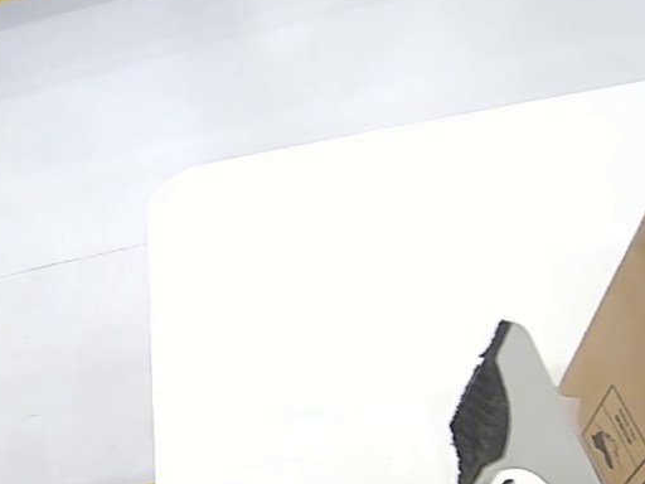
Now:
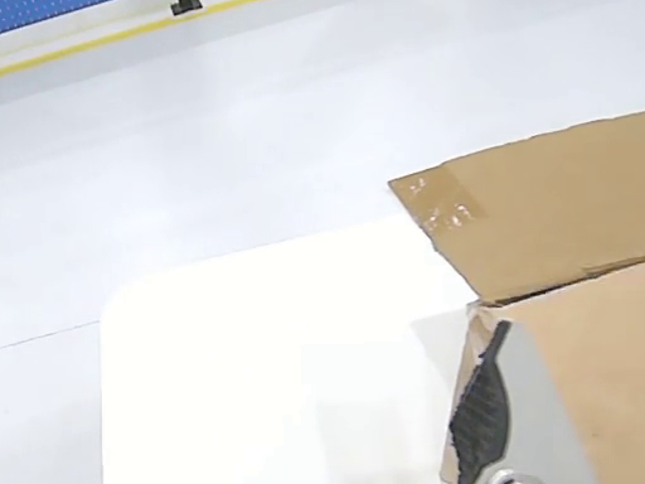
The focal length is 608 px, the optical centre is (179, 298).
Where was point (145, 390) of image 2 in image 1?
[198, 284]
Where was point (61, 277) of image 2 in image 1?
[85, 203]
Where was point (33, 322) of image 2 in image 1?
[55, 247]
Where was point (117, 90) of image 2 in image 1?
[149, 12]
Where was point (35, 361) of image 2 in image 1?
[57, 286]
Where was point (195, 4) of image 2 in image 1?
out of view
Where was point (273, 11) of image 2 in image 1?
out of view
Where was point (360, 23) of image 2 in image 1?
out of view
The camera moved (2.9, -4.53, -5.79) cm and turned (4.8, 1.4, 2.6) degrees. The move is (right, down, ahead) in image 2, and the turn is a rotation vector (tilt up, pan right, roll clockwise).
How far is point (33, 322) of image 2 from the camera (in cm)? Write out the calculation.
In image 1: (55, 247)
Lens distortion: small
With the camera's turn undone = (55, 247) rotated by (-4.8, -1.4, -2.6) degrees = (39, 304)
Disparity in y = 304 − 322 = -18 px
Pixels from centre = 304 − 298 = 6 px
Depth = (focal length × move down − pixels from centre × move ahead) / disparity = (608 × (-4.53) − 6 × (-5.79)) / (-18) = (-2754.24 − (-34.74)) / (-18) = -2719.5 / (-18) = 151.1 cm
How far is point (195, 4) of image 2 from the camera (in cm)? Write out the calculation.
In image 1: out of view, so can't triangulate
Depth by eye ≈ 259.7 cm
